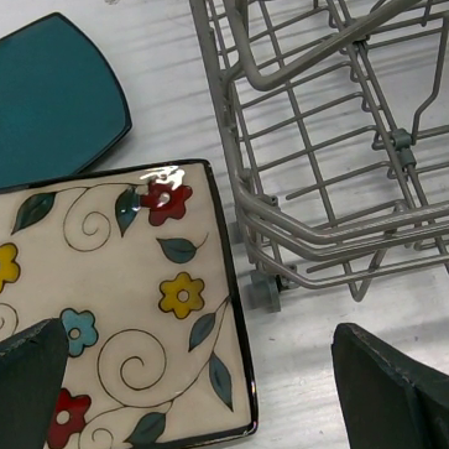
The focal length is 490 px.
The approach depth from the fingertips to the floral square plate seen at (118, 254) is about 16 cm.
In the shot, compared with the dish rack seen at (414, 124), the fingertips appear lower.
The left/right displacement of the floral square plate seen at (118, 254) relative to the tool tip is 7 cm left.
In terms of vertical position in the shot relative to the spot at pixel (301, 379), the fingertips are further up.
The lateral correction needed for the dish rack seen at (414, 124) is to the right.
